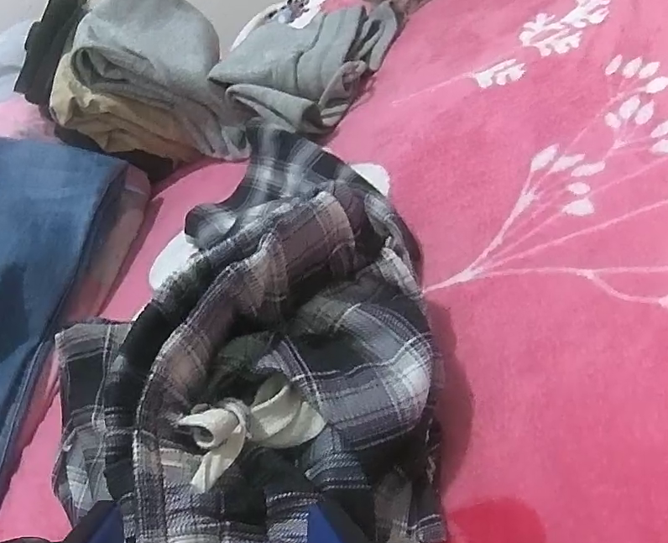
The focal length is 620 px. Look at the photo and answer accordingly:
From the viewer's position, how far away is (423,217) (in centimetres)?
37.7

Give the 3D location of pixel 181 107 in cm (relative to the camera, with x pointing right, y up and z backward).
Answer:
(-15.1, 17.3, -61.6)

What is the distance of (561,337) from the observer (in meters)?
0.260

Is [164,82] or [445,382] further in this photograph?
[164,82]

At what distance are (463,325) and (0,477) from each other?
1.277 feet

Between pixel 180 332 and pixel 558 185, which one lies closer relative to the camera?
pixel 180 332

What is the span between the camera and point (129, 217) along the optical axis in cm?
63.9

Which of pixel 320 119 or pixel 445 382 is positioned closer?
pixel 445 382

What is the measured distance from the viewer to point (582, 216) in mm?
298

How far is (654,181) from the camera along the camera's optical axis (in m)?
0.282

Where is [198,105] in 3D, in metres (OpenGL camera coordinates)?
(-0.132, 0.172, -0.610)

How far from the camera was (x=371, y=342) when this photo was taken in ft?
0.821

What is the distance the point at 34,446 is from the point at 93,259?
195mm

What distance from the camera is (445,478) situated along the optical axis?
0.244m

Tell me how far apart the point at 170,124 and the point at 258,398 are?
48.5 centimetres

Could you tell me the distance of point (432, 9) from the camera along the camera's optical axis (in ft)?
2.001

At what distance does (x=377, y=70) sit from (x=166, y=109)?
0.225 metres

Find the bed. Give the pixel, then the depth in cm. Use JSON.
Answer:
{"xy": [642, 311], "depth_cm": 24.3}
